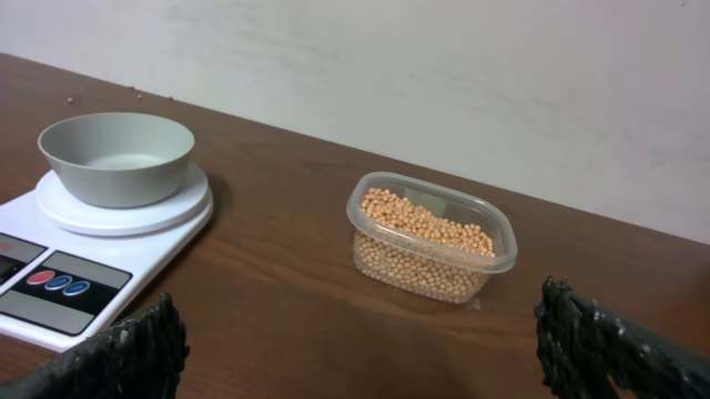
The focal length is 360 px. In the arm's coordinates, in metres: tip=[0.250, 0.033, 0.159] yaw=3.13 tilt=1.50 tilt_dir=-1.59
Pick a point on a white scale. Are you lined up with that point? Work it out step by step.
White scale: at (84, 253)
Spot straight below the gripper: below the picture
Gap right in the picture ≈ -0.188 m
Gap up in the picture ≈ 0.156 m
Picture right, in the arm's axes = (cos(yaw), sin(yaw)) = (cos(3.13), sin(3.13)) = (-1.000, 0.012)
Picture up, in the arm's axes = (-sin(yaw), cos(yaw)) = (-0.012, -1.000)
Move = gap right · picture right + gap up · picture up = -0.188 · (-1.000, 0.012) + 0.156 · (-0.012, -1.000) = (0.186, -0.158) m
Goal = tip + move = (0.250, 0.033) + (0.186, -0.158) = (0.436, -0.125) m
Length of the move = √(0.186² + (-0.158)²) = 0.244 m
Lined up (within 0.02 m)? 0.244 ≥ 0.02, so no
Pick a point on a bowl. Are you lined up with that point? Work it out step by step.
Bowl: at (117, 153)
Spot straight below the gripper: below the picture
Gap right in the picture ≈ -0.225 m
Gap up in the picture ≈ 0.271 m
Picture right, in the arm's axes = (cos(yaw), sin(yaw)) = (cos(3.13), sin(3.13)) = (-1.000, 0.012)
Picture up, in the arm's axes = (-sin(yaw), cos(yaw)) = (-0.012, -1.000)
Move = gap right · picture right + gap up · picture up = -0.225 · (-1.000, 0.012) + 0.271 · (-0.012, -1.000) = (0.222, -0.274) m
Goal = tip + move = (0.250, 0.033) + (0.222, -0.274) = (0.472, -0.241) m
Length of the move = √(0.222² + (-0.274)²) = 0.353 m
Lined up (within 0.02 m)? 0.353 ≥ 0.02, so no
